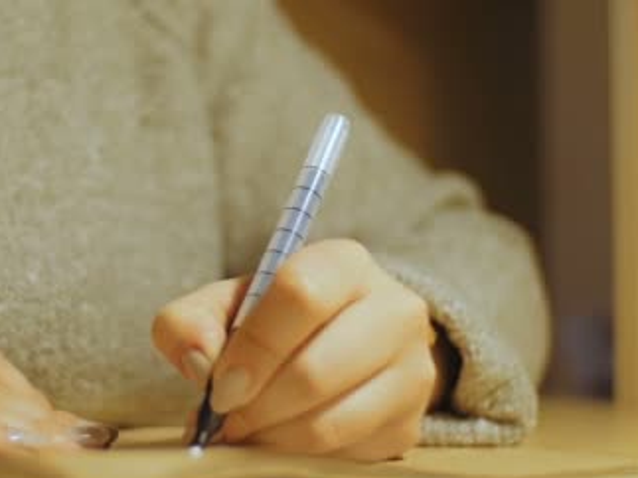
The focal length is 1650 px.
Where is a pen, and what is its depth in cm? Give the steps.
Location: (283, 243)
Edge pixels: (192, 453), (342, 117)
Span in the image = √((342 - 192)² + (453 - 117)²) = 368 px
True span ≈ 13.3 cm
Depth = focal length × true span / span in the image = 1650 × 13.3 / 368 = 59.6 cm
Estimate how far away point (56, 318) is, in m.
0.80
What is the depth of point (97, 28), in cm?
88.9
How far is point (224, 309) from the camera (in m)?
0.60
